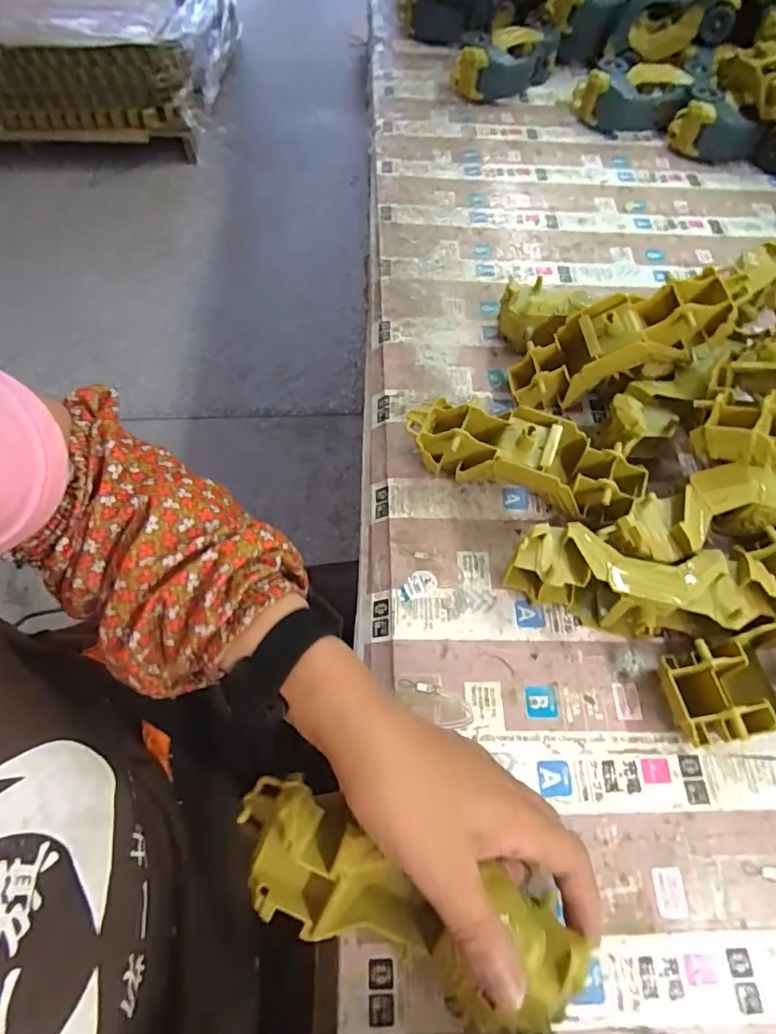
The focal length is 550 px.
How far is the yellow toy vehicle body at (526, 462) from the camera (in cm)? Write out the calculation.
Opposite edges: (407, 415), (643, 494)
Real span ≈ 19.0 cm
Span in the image = √((643 - 407)² + (494 - 415)²) = 249 px
Distance from the camera = focal length · real span / span in the image = 550 · 19.0 / 249 = 42.0 cm
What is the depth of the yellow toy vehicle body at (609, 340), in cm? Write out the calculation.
Opposite edges: (508, 384), (733, 299)
Real span ≈ 19.2 cm
Span in the image = √((733 - 508)² + (384 - 299)²) = 241 px
Distance from the camera = focal length · real span / span in the image = 550 · 19.2 / 241 = 43.8 cm
